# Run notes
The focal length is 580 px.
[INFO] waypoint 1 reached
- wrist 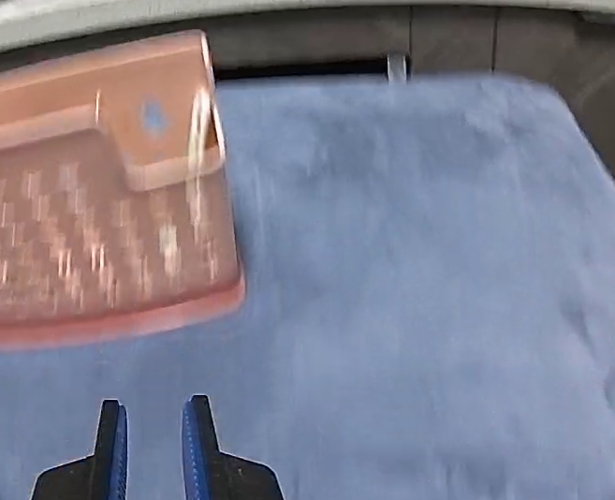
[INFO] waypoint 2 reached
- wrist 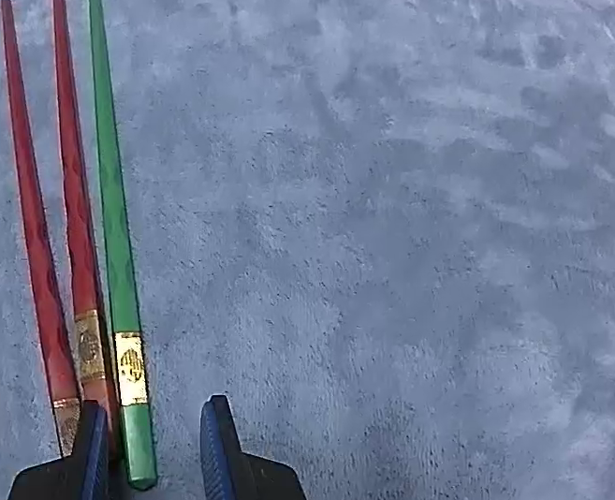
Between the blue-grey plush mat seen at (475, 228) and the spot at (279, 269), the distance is 62 mm.
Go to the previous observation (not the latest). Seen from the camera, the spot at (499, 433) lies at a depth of 282 mm.
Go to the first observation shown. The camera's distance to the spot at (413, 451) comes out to 276 mm.
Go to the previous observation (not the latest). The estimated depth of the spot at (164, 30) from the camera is 667 mm.
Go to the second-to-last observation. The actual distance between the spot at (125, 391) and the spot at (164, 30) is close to 513 mm.
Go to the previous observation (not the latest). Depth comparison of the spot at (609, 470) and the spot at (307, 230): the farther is the spot at (307, 230).
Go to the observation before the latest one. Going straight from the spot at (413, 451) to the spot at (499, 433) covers 48 mm.
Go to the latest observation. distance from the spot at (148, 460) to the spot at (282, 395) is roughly 37 mm
